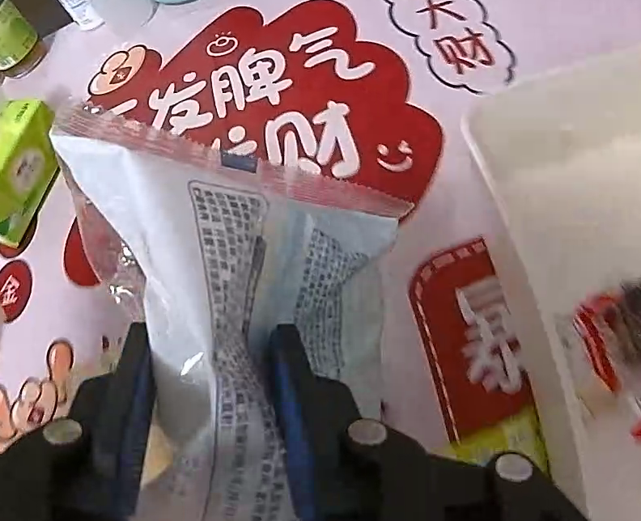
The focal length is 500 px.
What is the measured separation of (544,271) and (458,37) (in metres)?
0.219

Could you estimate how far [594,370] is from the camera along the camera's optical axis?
0.808 feet

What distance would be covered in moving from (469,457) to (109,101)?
45.3cm

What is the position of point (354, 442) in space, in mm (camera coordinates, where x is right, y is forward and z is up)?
(7, 82, -31)

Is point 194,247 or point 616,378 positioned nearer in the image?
point 194,247

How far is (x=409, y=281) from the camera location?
313 millimetres

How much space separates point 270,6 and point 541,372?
1.391 ft

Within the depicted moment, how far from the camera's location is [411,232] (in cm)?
32.7

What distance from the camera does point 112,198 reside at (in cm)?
10.6

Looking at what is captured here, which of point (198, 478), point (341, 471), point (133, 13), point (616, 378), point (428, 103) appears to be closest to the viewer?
point (341, 471)

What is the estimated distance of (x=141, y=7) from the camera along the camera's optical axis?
49.3 cm

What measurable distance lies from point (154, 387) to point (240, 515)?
1.45 inches

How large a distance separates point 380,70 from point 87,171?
334mm

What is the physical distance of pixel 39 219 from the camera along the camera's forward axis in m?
0.407

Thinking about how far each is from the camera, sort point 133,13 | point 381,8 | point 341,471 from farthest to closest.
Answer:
point 133,13, point 381,8, point 341,471

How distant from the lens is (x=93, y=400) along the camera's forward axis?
8.6cm

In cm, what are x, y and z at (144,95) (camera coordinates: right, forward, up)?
(-17.0, 44.5, 16.2)

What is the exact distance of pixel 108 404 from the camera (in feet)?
0.279

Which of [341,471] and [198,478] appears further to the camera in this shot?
[198,478]

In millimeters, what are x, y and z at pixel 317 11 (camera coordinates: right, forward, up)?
(6, 441, 241)

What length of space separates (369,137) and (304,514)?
322 millimetres

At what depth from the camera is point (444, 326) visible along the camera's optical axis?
29.6cm
